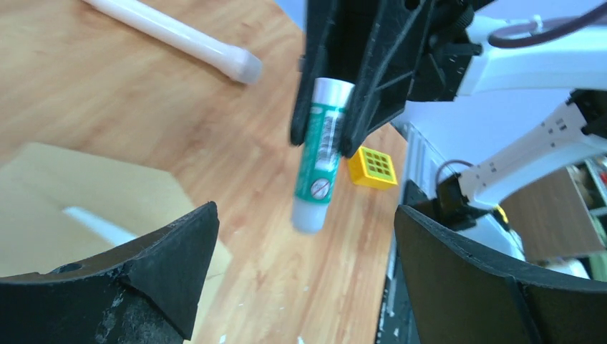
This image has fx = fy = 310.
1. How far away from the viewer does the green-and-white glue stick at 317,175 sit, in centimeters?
It's 14.8 cm away.
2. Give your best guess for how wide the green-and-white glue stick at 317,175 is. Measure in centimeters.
Maybe 1.8 cm.
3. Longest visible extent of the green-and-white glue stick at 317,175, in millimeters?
75 mm end to end.
